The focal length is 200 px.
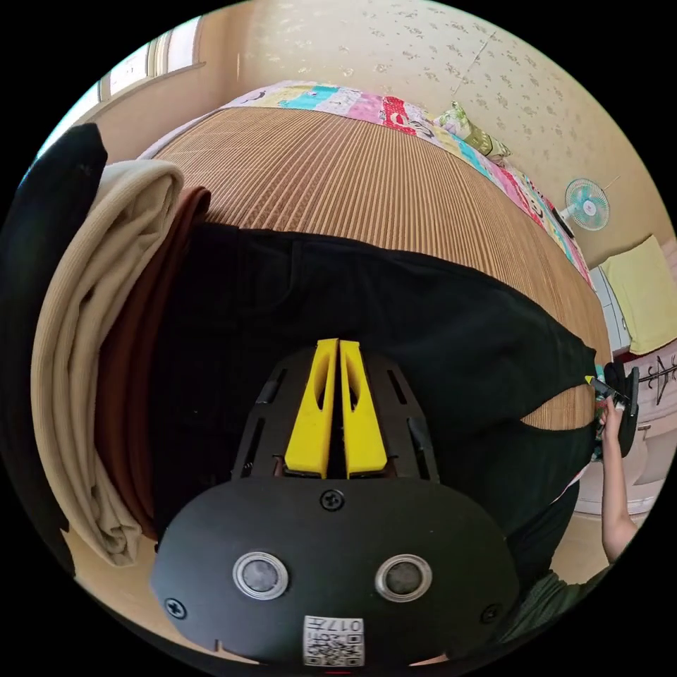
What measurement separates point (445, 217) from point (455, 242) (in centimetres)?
6.4

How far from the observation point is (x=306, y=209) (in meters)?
0.237

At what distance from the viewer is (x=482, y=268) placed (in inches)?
11.19

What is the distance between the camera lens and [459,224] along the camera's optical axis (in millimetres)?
302

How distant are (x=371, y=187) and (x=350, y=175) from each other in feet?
0.143

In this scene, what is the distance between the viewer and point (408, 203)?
0.927 ft

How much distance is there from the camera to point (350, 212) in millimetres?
250

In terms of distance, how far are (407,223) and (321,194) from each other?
0.459 ft

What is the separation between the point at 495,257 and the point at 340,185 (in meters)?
0.327

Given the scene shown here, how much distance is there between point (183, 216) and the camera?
15.1 centimetres

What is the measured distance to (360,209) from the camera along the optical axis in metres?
0.258

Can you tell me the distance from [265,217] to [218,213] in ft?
0.237

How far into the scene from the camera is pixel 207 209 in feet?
0.653

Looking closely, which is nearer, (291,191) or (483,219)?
(291,191)

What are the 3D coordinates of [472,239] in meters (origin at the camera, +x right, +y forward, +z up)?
(0.252, 0.299, 0.201)

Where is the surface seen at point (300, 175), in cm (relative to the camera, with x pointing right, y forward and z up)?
(-6.5, 25.4, 27.9)

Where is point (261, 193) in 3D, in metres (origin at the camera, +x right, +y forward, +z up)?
(-0.115, 0.230, 0.223)

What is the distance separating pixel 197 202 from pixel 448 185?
507mm

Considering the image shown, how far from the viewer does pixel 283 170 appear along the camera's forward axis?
9.83 inches
